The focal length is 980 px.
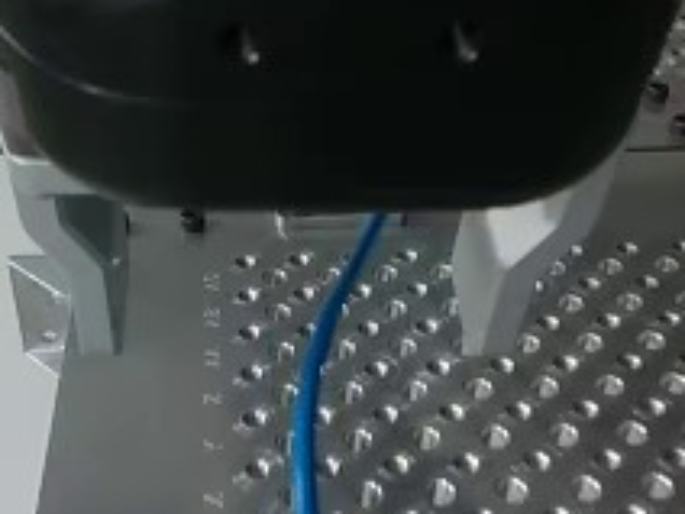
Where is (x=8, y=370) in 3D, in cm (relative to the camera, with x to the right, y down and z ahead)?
(-12.3, 4.2, 35.1)

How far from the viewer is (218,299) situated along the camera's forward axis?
0.343m

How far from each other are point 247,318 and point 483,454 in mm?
93

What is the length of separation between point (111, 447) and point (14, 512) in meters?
0.041

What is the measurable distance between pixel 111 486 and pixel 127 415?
28 mm

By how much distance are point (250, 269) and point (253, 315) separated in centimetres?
2.7

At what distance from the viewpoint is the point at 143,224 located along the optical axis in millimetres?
378

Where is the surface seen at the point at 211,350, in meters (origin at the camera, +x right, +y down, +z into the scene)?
(-0.043, 0.031, 0.321)

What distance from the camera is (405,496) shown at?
10.90 inches

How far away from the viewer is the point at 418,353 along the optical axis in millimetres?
325

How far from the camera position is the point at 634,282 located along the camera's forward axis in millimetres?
362

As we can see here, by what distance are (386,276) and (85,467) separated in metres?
0.134

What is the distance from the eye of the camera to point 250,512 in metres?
0.269

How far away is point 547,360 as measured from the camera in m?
0.325

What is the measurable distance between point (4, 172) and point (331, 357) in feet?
0.775

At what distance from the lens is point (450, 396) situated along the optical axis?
12.21 inches

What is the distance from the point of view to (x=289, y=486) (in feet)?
0.907

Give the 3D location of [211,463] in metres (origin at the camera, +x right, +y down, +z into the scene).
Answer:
(-0.038, 0.060, 0.282)
